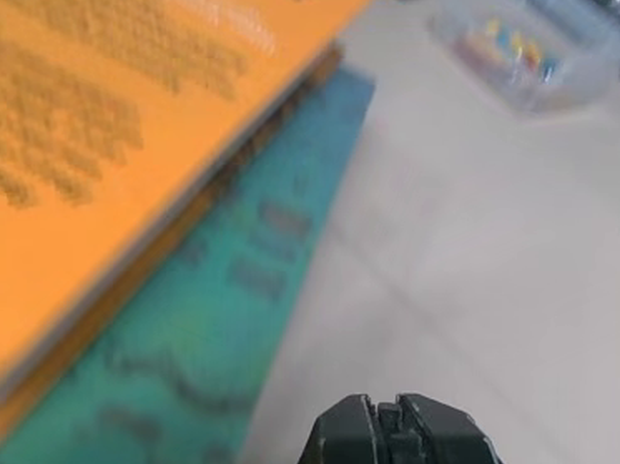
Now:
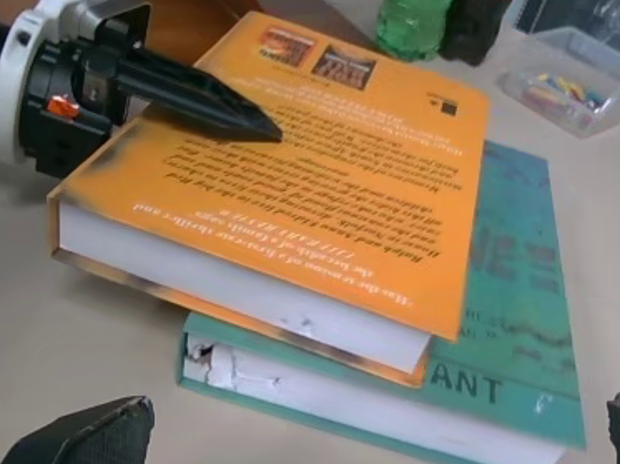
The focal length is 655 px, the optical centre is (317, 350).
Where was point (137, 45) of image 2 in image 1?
out of view
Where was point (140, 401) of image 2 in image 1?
on the gripper
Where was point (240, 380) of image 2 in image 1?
out of view
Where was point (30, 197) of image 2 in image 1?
out of view
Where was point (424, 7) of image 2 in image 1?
out of view
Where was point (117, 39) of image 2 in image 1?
out of view
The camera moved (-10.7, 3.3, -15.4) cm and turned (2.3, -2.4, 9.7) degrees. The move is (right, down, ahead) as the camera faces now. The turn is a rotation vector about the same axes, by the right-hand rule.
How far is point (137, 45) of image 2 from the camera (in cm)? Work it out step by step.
In image 1: out of view, so can't triangulate
Depth: about 28.9 cm
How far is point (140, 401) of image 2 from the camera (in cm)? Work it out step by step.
In image 1: it moves with the camera, so can't triangulate
Depth: about 10.2 cm
